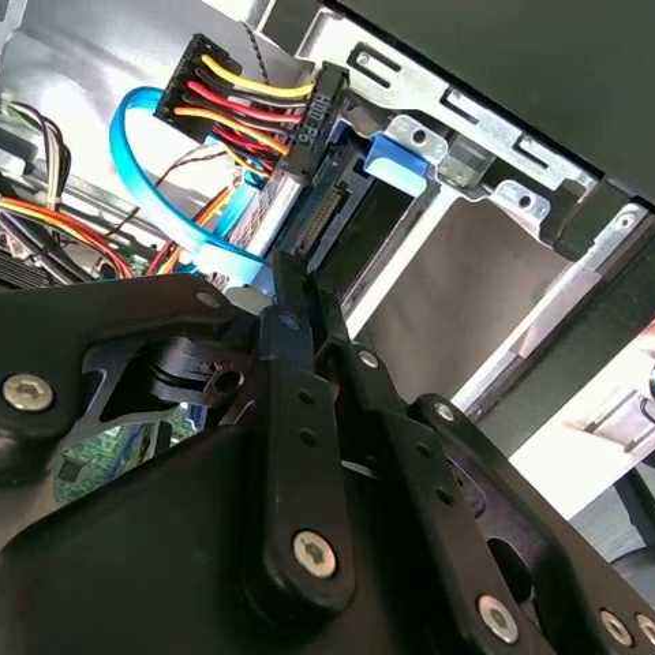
How much distance separates the camera from the object at pixel (324, 210)? Give it in inches. Number only.
Answer: 6.2
how long the object at pixel (400, 152) is? Give it in inches. Number only.
Answer: 0.7
How wide does the object at pixel (400, 152) measure? Give it in inches. Number only.
Answer: 0.4
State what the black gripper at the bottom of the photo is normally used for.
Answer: Grasping and holding objects
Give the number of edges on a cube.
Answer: 12 edges
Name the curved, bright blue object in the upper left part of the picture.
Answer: It is a flat blue cable or strap.
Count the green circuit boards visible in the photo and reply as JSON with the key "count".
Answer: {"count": 1}
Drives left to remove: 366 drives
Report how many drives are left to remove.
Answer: 366 drives
